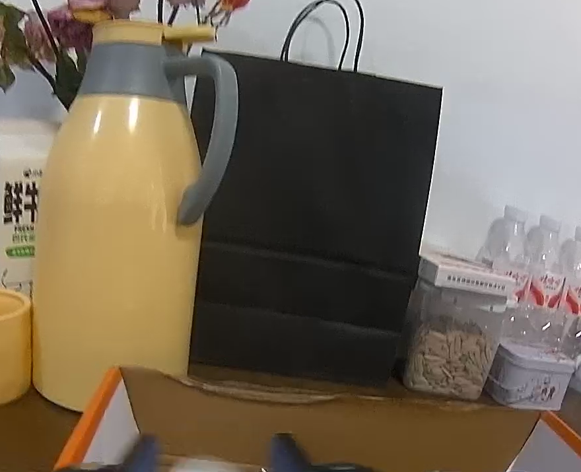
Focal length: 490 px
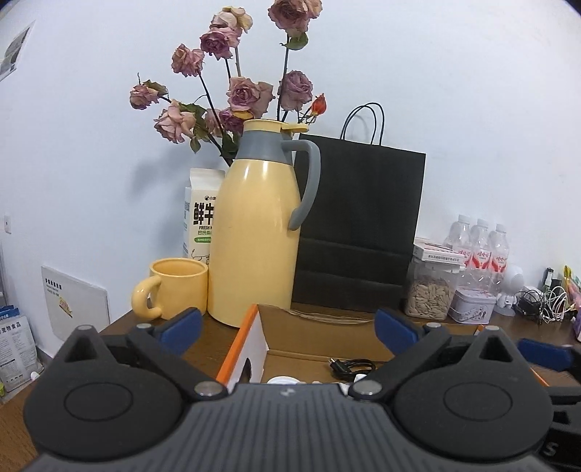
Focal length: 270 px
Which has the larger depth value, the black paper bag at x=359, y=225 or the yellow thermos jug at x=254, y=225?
black paper bag

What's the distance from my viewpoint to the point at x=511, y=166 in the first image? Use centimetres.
62.9

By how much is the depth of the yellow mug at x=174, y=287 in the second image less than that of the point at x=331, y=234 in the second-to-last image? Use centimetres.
13.8

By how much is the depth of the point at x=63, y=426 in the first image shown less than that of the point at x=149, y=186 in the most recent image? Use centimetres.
33.0

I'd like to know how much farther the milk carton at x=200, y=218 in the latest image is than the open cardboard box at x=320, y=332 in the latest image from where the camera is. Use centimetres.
13.6

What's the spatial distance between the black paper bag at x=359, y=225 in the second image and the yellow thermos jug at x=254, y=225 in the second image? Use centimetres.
22.6

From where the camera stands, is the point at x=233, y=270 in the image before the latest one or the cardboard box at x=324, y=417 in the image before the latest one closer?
cardboard box at x=324, y=417 in the image before the latest one

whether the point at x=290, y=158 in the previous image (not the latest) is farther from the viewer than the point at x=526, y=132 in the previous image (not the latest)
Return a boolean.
False

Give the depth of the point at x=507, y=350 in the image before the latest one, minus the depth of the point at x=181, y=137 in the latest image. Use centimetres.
12.6

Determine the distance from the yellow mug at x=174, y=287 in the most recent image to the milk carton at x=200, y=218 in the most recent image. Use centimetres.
14.5

